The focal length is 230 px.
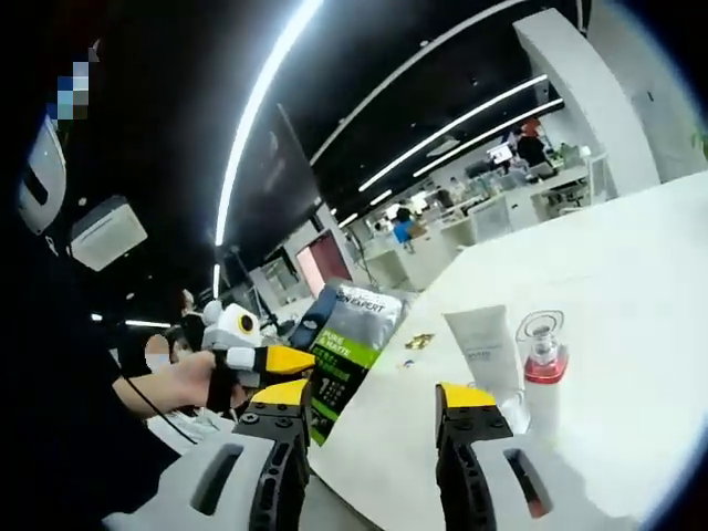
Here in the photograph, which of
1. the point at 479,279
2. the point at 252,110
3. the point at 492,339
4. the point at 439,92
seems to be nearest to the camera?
the point at 492,339

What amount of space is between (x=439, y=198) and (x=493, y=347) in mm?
5294

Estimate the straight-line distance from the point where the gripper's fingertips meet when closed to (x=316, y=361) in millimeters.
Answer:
102

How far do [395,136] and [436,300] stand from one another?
4.106 meters

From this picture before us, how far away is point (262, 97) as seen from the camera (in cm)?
142.8

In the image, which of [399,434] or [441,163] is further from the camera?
[441,163]

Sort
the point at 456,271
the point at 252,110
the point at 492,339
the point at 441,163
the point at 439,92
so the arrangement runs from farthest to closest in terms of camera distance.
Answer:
the point at 441,163 → the point at 439,92 → the point at 252,110 → the point at 456,271 → the point at 492,339

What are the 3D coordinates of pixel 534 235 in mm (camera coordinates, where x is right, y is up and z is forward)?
(692, 166, 782)

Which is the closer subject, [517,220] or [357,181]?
[517,220]

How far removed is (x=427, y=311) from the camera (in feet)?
2.360

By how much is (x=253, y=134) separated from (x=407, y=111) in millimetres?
2486

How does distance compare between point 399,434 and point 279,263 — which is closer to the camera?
point 399,434

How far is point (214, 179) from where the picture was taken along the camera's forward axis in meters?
2.313

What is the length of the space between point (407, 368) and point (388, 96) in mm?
3573

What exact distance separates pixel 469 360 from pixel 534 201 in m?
2.539

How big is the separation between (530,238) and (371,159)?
4.280 metres

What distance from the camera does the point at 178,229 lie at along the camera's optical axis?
8.701ft

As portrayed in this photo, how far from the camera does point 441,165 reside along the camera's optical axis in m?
4.827

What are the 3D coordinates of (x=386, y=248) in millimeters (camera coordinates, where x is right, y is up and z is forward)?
(260, 383, 3350)

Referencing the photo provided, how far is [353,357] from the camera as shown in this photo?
0.643 ft

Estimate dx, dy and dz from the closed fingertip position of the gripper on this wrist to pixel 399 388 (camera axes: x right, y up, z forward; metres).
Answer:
(0.051, -0.171, 0.294)

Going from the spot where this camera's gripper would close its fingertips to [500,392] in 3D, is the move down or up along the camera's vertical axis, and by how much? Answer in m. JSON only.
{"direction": "down", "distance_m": 0.046}

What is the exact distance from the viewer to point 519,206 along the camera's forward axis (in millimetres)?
1874

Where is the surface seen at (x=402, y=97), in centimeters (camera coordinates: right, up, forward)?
(51.0, 270.1, 277.7)

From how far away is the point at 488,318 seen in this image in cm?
17.5

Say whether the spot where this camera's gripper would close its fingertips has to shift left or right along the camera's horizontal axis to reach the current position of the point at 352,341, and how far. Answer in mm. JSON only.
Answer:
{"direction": "left", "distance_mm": 26}

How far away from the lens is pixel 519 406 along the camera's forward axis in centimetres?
13.8
